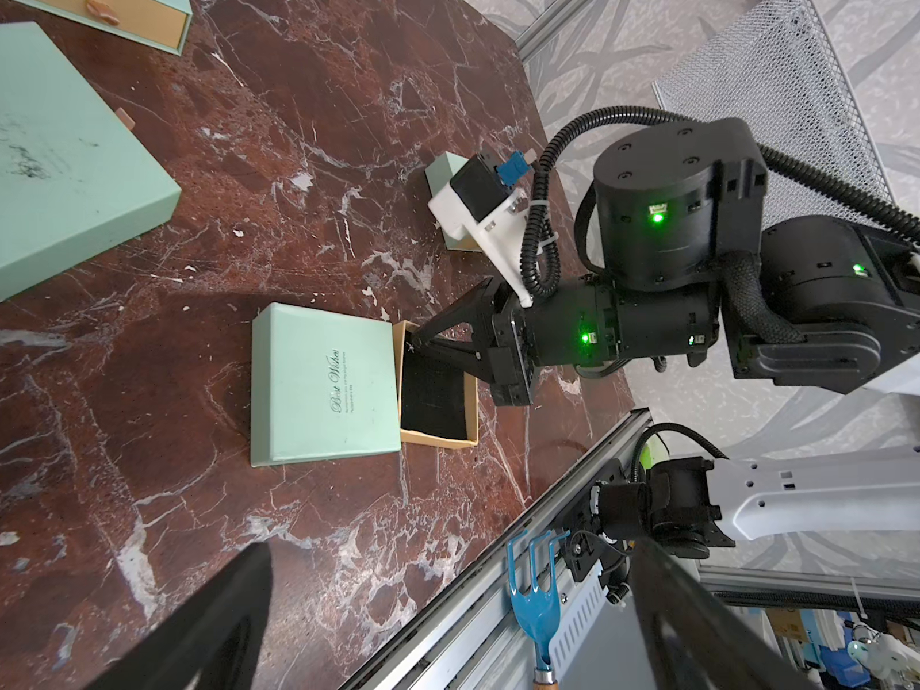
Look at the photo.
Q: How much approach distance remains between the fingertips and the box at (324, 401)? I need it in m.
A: 0.143 m
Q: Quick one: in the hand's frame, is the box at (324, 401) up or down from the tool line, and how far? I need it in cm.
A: 5.4 cm down
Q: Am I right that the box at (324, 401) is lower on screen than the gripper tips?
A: no
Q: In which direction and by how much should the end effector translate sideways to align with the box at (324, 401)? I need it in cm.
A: 8.0 cm left
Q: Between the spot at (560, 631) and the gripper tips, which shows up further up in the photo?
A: the gripper tips
